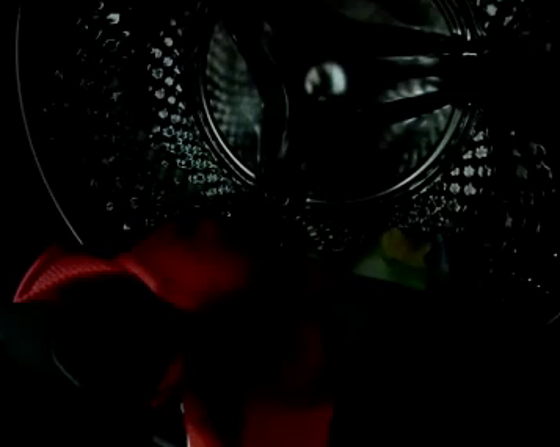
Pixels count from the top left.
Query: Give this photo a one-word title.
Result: Laundry
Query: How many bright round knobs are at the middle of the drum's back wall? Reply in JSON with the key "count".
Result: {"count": 1}
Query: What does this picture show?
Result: It is a dark view into a perforated metal drum, like a washing machine's, with something red in the foreground and a small green and yellow item further in.
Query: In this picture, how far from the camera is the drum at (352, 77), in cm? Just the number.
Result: 34.1
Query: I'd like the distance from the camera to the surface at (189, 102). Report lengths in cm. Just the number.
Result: 36.4
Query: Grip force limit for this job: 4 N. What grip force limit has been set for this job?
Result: The grip force limit is 4 N.
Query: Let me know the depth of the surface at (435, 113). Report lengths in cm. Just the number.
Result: 33.3
